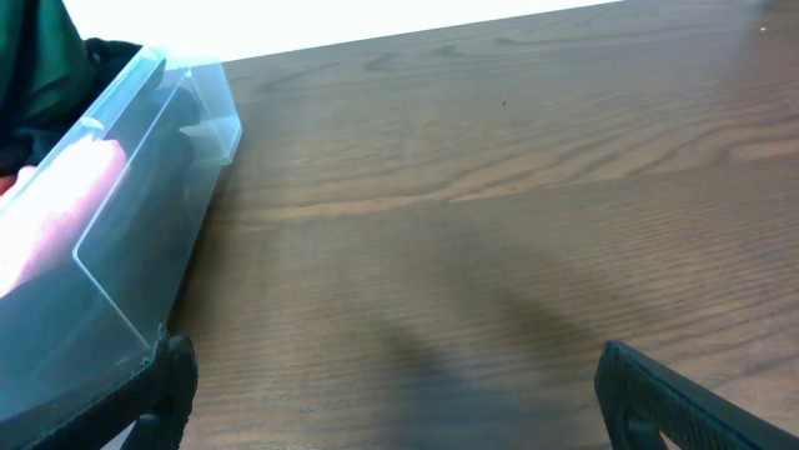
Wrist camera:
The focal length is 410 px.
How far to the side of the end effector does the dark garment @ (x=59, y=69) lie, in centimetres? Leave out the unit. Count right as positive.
-22.4
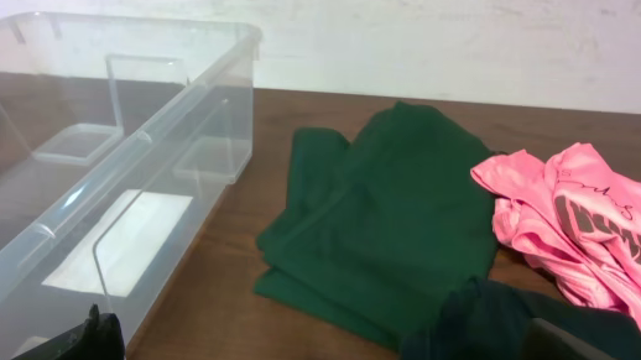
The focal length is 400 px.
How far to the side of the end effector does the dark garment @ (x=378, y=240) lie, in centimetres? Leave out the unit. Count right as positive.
+4.4
